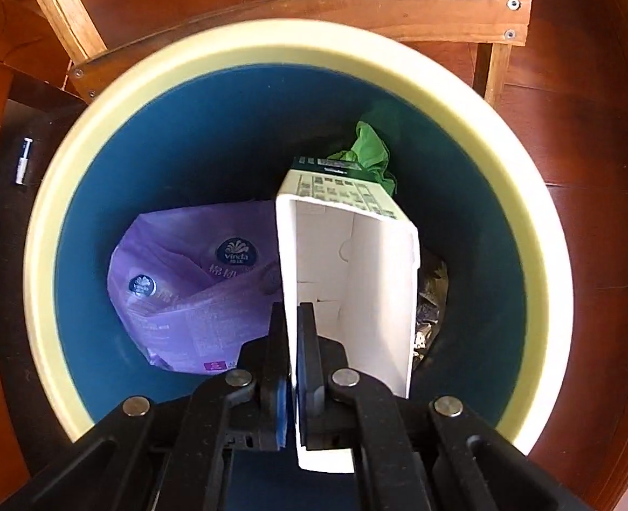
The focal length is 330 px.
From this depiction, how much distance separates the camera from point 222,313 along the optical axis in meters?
0.166

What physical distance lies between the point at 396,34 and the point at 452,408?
0.240m

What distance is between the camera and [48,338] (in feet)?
0.457

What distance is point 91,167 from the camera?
134mm

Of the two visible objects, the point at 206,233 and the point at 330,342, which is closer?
the point at 330,342

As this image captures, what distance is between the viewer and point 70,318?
158mm

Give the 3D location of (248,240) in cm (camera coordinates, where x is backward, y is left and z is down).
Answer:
(-18.0, 3.6, -0.8)

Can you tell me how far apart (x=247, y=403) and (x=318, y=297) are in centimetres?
8.6

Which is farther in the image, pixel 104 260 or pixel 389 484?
pixel 104 260

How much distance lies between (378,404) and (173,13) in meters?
0.628

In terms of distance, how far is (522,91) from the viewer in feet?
1.215

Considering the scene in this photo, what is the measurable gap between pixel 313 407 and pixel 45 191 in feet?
0.514

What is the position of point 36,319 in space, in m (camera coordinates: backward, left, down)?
(-0.133, 0.150, 0.040)

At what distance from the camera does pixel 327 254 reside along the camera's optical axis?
16.0 cm

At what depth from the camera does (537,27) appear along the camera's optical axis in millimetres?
363

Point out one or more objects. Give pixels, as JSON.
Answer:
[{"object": "open carton", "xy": [357, 272]}]

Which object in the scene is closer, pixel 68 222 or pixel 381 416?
pixel 381 416

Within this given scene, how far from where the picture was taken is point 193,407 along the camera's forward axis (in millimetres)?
68
